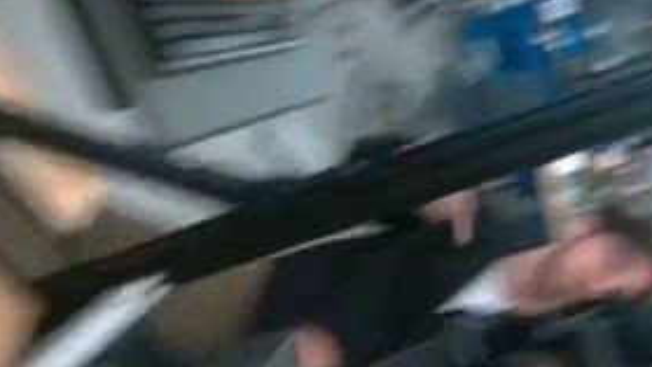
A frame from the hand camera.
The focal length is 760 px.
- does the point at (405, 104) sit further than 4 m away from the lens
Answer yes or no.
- yes
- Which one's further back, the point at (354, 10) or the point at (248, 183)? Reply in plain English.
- As for the point at (354, 10) and the point at (248, 183), the farther away is the point at (354, 10).
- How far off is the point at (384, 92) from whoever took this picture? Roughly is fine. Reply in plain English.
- Measured from the camera, the point at (384, 92) is 4.9 m away.
